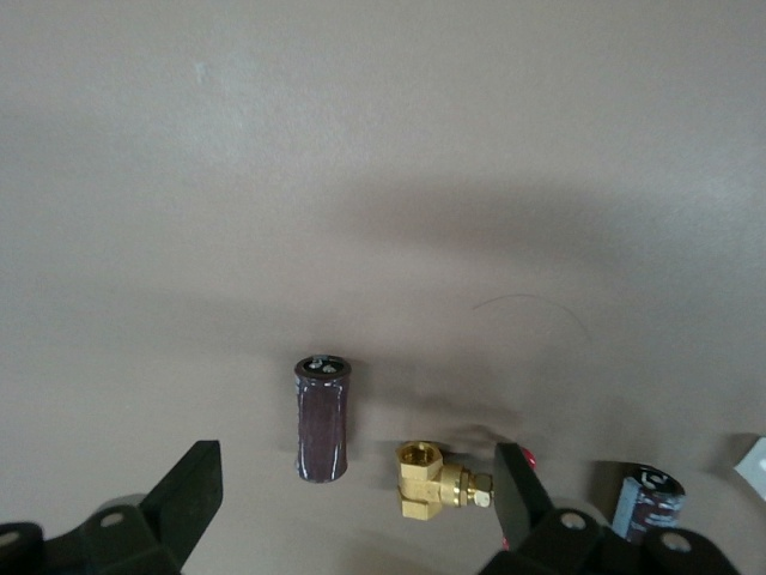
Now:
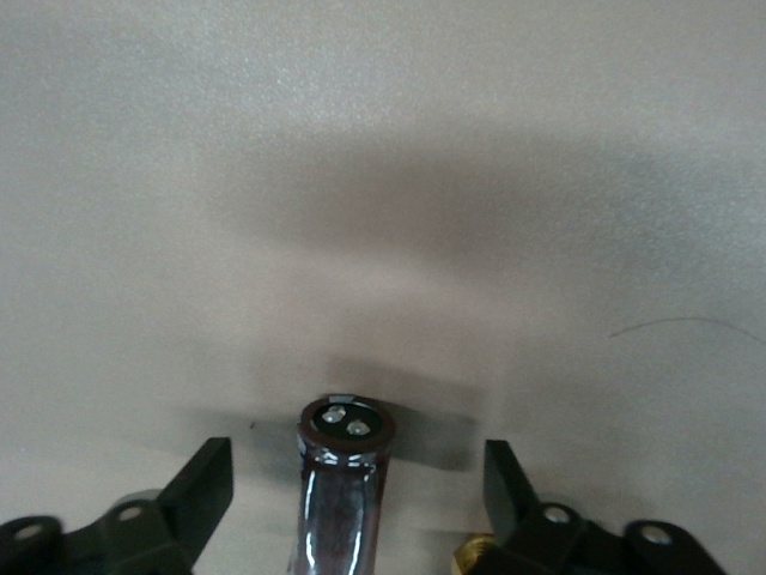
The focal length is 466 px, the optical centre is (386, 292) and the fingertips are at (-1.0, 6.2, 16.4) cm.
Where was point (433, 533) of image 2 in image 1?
[384, 443]
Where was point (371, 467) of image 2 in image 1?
[338, 388]
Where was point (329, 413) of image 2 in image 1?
[313, 364]
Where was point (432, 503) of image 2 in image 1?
[381, 422]
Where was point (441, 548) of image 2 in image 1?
[389, 452]
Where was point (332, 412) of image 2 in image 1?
[314, 363]
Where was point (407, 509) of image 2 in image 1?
[366, 427]
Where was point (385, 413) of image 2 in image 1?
[345, 362]
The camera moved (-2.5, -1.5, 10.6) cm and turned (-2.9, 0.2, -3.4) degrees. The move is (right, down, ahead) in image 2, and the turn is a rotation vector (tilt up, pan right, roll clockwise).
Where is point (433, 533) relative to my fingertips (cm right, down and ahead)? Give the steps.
Same point in image 1: (384, 443)
Lens distortion: small
With the camera's turn undone = (384, 443) rotated by (2.9, -0.2, 3.4) degrees = (374, 417)
Disparity in y = 417 - 533 = -116 px
Pixels from centre = 417 - 292 = 125 px
Depth = (focal length * move down - pixels from centre * move ahead) / disparity = (466 * (-1.5) - 125 * 10.6) / (-116) = (-699 - 1325) / (-116) = -2024 / (-116) = 17.4 cm
Right of the camera = (x - centre x) * depth / focal length = (433 - 386) * 17.4 / 466 = 1.8 cm
Down from the camera = (y - centre y) * depth / focal length = (533 - 292) * 17.4 / 466 = 9.0 cm
From the fingertips = (right, down, depth) - fingertips = (1.8, 9.0, 17.4) - (-1.0, 6.2, 16.4) = (2.8, 2.8, 1.0) cm
Is that point where the fingertips would close? no
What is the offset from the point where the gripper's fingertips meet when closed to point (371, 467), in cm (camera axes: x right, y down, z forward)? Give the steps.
Same point in image 1: (338, 388)
Lens distortion: small
With the camera's turn undone = (338, 388) rotated by (2.9, -0.2, 3.4) degrees = (332, 361)
Disparity in y = 361 - 467 = -106 px
Pixels from centre = 361 - 292 = 69 px
Depth = (focal length * move down - pixels from centre * move ahead) / disparity = (466 * (-1.5) - 69 * 10.6) / (-106) = (-699 - 731.4) / (-106) = -1430.4 / (-106) = 13.5 cm
Right of the camera = (x - centre x) * depth / focal length = (371 - 386) * 13.5 / 466 = -0.4 cm
Down from the camera = (y - centre y) * depth / focal length = (467 - 292) * 13.5 / 466 = 5.1 cm
From the fingertips = (right, down, depth) - fingertips = (-0.4, 5.1, 13.5) - (-1.0, 6.2, 16.4) = (0.6, -1.1, -2.9) cm
Is that point where the fingertips would close? maybe
